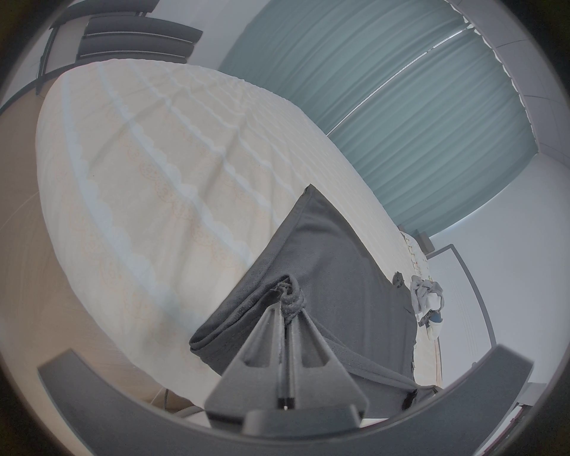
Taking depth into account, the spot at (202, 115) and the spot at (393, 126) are 174.0 cm apart.
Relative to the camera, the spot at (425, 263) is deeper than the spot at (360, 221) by 54.2 cm.
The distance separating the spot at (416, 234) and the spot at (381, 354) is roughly 211.5 cm.
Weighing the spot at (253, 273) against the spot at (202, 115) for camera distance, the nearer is the spot at (253, 273).
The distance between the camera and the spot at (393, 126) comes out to 114.6 cm.
